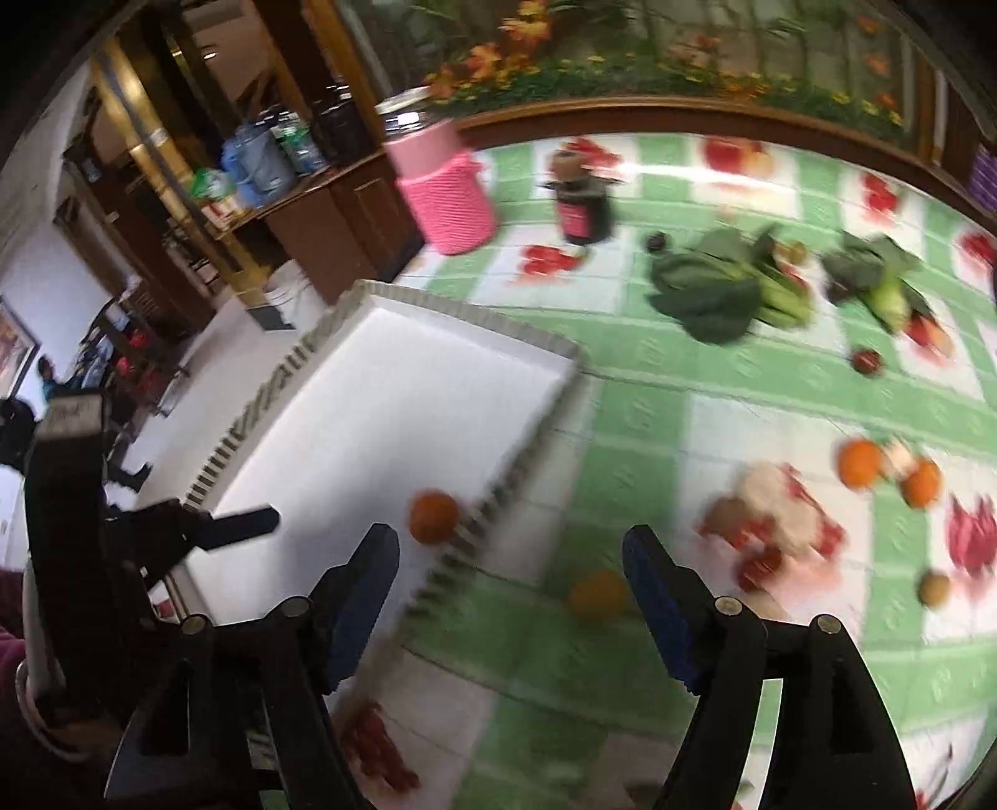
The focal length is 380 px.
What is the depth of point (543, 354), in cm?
24.9
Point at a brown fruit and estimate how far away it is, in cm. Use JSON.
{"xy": [434, 513], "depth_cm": 20.4}
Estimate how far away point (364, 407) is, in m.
0.28
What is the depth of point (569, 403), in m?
0.24
